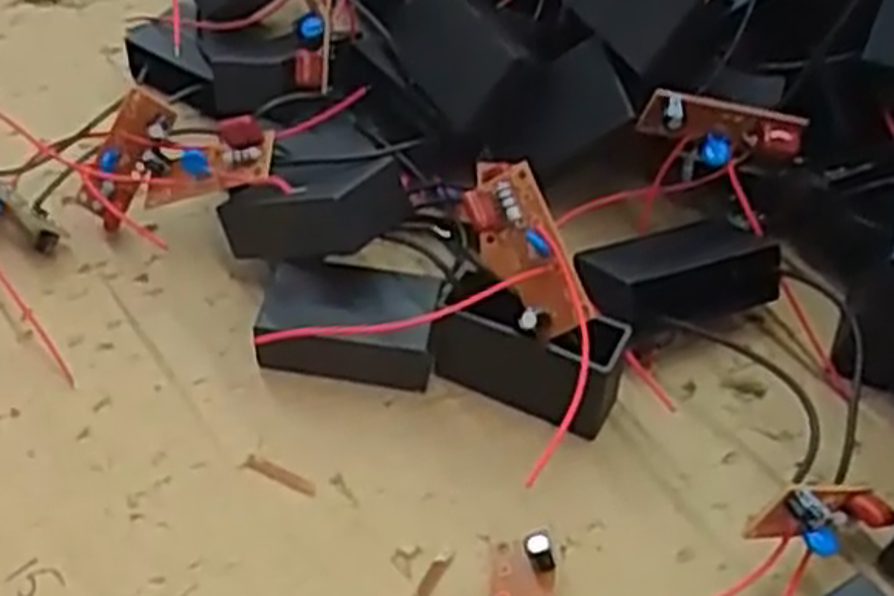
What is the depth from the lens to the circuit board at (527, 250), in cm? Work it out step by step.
Edge pixels: (482, 162), (560, 336)
Physical span across the line of sight ≈ 4.9 cm
Span in the image = √((560 - 482)² + (336 - 162)²) = 191 px
Focal length ≈ 1110 px
Depth = focal length · physical span / span in the image = 1110 · 4.9 / 191 = 28.5 cm
